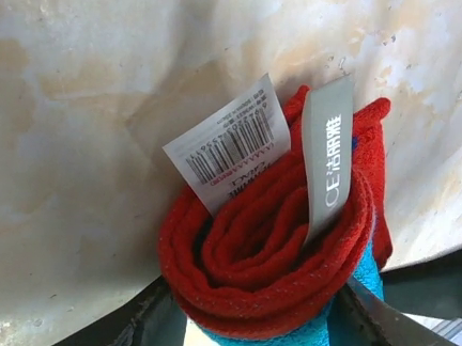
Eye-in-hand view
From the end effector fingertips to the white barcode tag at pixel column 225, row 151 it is 45 mm.
